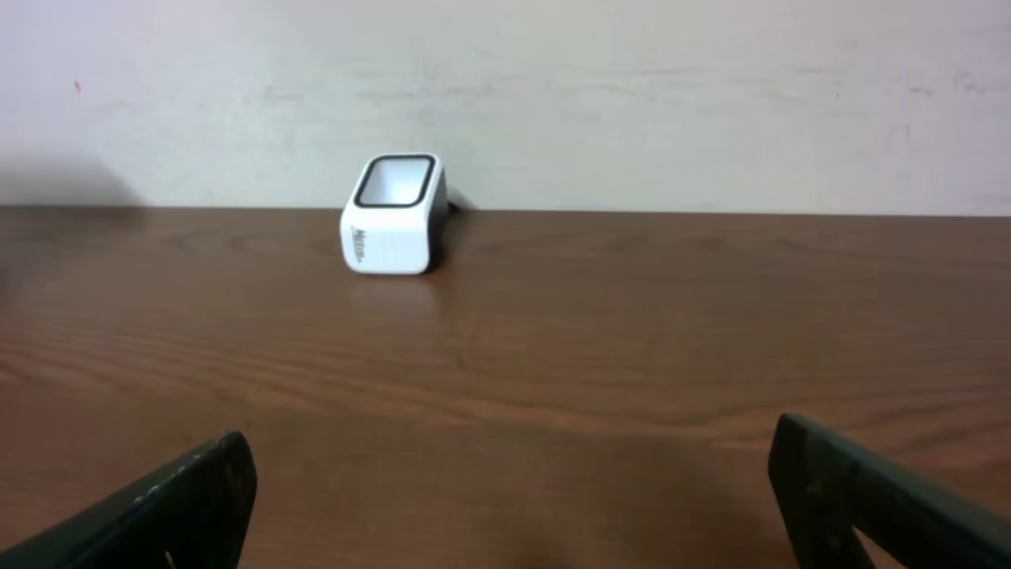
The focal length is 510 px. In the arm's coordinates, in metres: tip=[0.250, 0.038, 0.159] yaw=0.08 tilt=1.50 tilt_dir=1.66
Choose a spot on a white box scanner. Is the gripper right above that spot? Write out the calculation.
White box scanner: pixel (395, 214)
Going straight down, the gripper lands: below the image
Error right in the image ≈ -0.107 m
Error up in the image ≈ 0.376 m
Image right, in the arm's axes = (cos(yaw), sin(yaw)) = (cos(0.08), sin(0.08)) = (0.997, 0.080)
Image up, in the arm's axes = (-sin(yaw), cos(yaw)) = (-0.080, 0.997)
Move = error right × image right + error up × image up = -0.107 × (0.997, 0.080) + 0.376 × (-0.080, 0.997) = (-0.137, 0.366) m
New position = tip + move = (0.250, 0.038) + (-0.137, 0.366) = (0.113, 0.404) m
Distance to move = √((-0.137)² + 0.366²) = 0.391 m
Lined up (within 0.02 m)? 0.391 ≥ 0.02, so no
